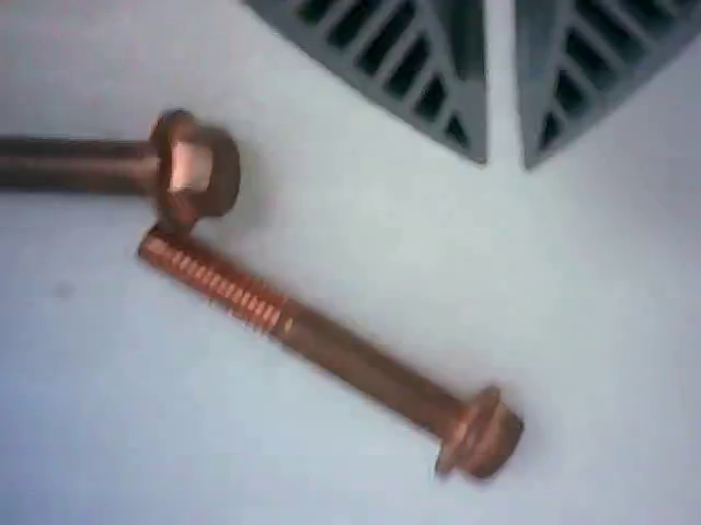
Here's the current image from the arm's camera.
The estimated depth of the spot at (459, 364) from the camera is 18.6 cm.
